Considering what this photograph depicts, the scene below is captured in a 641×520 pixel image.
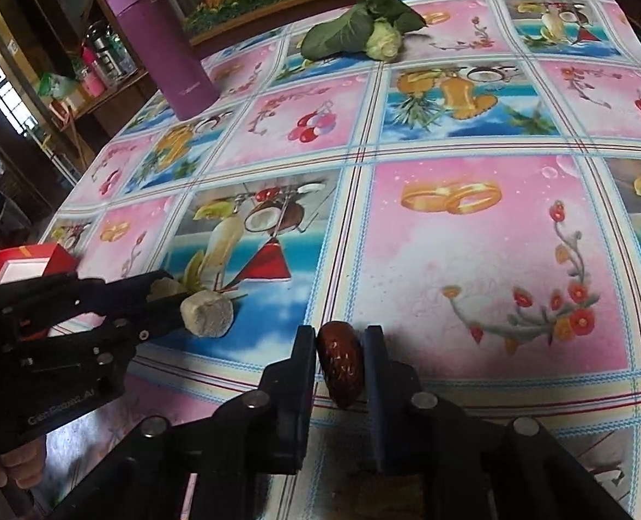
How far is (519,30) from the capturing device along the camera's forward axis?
0.259m

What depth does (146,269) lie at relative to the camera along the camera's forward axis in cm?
22.4

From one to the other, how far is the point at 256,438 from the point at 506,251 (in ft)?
0.424

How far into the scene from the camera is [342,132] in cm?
23.5

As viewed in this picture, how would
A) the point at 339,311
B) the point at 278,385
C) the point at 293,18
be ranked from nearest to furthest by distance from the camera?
the point at 278,385 → the point at 339,311 → the point at 293,18

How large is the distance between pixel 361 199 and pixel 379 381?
0.402 feet

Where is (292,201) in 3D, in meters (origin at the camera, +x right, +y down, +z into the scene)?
(-0.018, -0.036, 0.206)

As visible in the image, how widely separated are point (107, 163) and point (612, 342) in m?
0.564

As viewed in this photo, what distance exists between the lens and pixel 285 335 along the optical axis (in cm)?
15.3

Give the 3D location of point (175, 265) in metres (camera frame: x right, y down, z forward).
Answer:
(-0.099, 0.004, 0.213)

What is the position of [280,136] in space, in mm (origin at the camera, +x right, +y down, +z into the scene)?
(-33, -101, 262)

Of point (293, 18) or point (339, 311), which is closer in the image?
point (339, 311)

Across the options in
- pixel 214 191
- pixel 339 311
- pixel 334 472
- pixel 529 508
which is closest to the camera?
pixel 529 508

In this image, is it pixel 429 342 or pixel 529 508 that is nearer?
pixel 529 508

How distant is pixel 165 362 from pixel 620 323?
0.739 ft

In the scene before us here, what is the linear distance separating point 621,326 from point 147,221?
0.327 m

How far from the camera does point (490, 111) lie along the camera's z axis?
198 mm

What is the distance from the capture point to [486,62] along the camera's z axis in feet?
0.793

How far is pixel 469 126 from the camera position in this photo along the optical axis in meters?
0.194

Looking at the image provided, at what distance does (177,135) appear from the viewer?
363 mm

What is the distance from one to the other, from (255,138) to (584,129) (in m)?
0.261

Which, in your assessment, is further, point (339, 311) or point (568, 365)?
point (339, 311)

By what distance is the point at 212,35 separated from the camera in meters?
1.075
